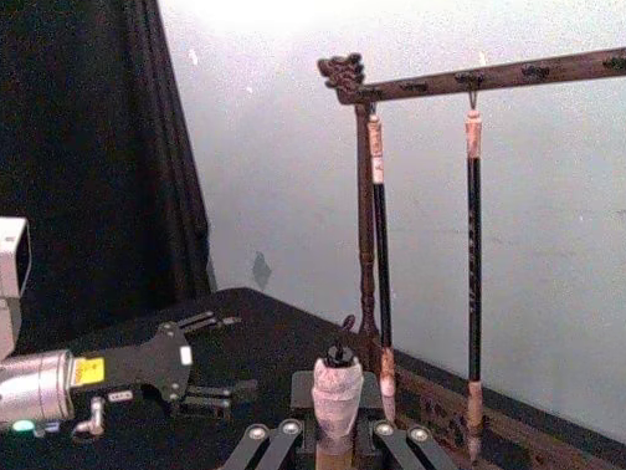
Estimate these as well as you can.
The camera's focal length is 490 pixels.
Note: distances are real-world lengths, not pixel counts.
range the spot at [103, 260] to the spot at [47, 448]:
19.4 in
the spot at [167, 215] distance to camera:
40.1 in
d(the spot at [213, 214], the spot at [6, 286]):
28.3 in
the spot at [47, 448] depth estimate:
20.8 in
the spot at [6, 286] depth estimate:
12.4 in
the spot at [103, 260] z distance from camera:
38.2 in
